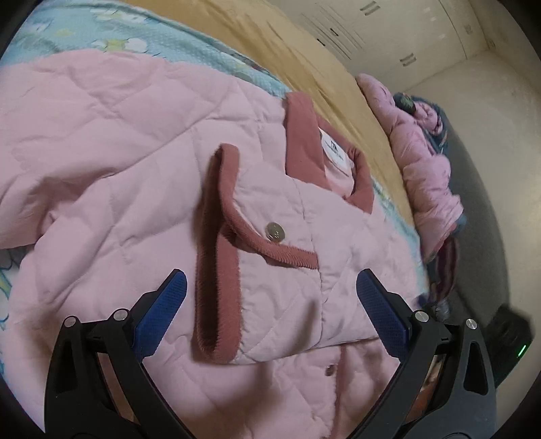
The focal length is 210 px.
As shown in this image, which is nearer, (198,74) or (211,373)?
(211,373)

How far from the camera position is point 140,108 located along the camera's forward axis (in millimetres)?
113

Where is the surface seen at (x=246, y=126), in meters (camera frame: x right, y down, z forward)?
(-0.023, -0.087, 0.189)

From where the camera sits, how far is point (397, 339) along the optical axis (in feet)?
0.194

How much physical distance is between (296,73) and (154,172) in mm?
442

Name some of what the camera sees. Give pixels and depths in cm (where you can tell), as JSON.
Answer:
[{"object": "white label", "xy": [334, 152], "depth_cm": 31.2}, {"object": "light blue cartoon-print sheet", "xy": [189, 50], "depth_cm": 20.1}, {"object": "metal snap", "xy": [276, 231]}, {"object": "tan bedspread", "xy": [318, 64], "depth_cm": 62.6}, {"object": "pink quilted jacket", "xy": [112, 176], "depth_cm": 9.0}]

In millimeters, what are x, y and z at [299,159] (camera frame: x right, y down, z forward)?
(33, -63, 227)

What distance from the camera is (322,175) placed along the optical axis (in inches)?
9.76

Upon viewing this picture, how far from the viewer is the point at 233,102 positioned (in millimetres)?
185

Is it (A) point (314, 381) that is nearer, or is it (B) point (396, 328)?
(B) point (396, 328)

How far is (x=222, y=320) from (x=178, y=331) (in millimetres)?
33

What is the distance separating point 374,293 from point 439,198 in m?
0.932

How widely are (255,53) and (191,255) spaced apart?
0.389 metres

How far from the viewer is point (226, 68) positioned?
0.234 meters

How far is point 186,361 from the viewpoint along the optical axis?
9.5cm

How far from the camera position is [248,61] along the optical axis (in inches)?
10.86

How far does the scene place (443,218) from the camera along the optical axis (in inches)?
24.73
